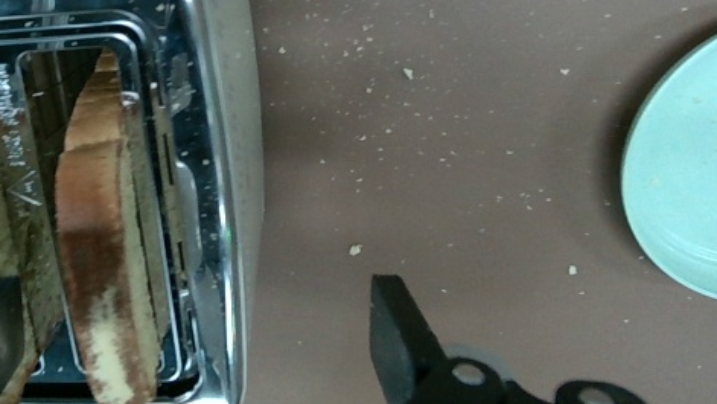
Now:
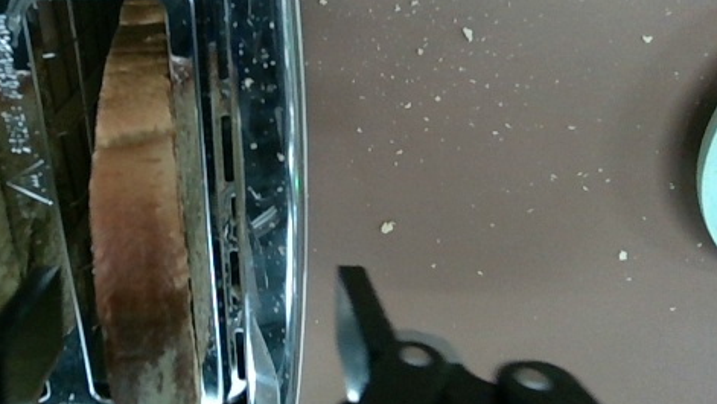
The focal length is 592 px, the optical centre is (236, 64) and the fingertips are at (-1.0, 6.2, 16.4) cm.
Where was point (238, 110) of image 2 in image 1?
[170, 127]
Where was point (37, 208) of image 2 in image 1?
[31, 212]
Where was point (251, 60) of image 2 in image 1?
[177, 89]
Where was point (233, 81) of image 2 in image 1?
[165, 105]
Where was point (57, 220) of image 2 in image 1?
[46, 221]
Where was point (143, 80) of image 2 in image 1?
[103, 107]
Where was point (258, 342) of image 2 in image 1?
[203, 316]
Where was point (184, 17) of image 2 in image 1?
[130, 61]
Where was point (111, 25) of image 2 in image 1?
[90, 72]
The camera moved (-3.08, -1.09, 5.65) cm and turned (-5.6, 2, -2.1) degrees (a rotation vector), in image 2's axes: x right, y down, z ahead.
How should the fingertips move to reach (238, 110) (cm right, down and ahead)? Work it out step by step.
Same point in image 1: (170, 127)
Lens distortion: small
With the camera's turn undone = (170, 127) rotated by (5.6, -2, 2.1) degrees = (148, 66)
Parallax in x = 148 - 238 = -90 px
Pixels from centre = 148 - 236 = -88 px
Depth = (focal length · move right - pixels from centre · move ahead) / parallax = (592 · (-3.08) - (-88) · 5.65) / (-90) = (-1823.36 - (-497.2)) / (-90) = -1326.16 / (-90) = 14.7 cm
Right of the camera = (x - centre x) · depth / focal length = (238 - 236) · 14.7 / 592 = 0.0 cm
Down from the camera = (y - centre y) · depth / focal length = (110 - 64) · 14.7 / 592 = 1.1 cm
Offset = (right, down, depth) - fingertips = (0.0, 1.1, 14.7) - (-1.0, 6.2, 16.4) = (1.0, -5.1, -1.7) cm
Between the fingers? no
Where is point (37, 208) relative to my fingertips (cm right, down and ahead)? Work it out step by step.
Same point in image 1: (31, 212)
Lens distortion: small
With the camera's turn undone = (31, 212) rotated by (5.6, -2, 2.1) degrees = (7, 145)
Parallax in y = 145 - 208 = -63 px
Pixels from centre = 145 - 64 = 81 px
Depth = (focal length · move down - pixels from centre · move ahead) / parallax = (592 · (-1.09) - 81 · 5.65) / (-63) = (-645.28 - 457.65) / (-63) = -1102.93 / (-63) = 17.5 cm
Right of the camera = (x - centre x) · depth / focal length = (37 - 236) · 17.5 / 592 = -5.9 cm
Down from the camera = (y - centre y) · depth / focal length = (208 - 64) · 17.5 / 592 = 4.3 cm
Offset = (right, down, depth) - fingertips = (-5.9, 4.3, 17.5) - (-1.0, 6.2, 16.4) = (-4.9, -1.9, 1.1) cm
Between the fingers? no
